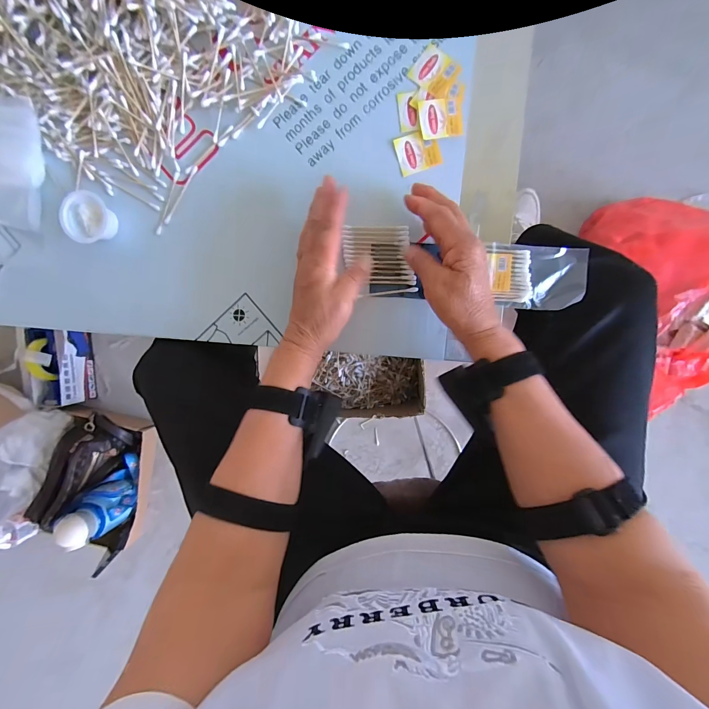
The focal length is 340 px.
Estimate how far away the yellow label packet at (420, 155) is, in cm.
35.8
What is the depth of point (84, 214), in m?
0.361
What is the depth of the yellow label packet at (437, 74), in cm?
35.1
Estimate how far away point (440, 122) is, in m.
0.351
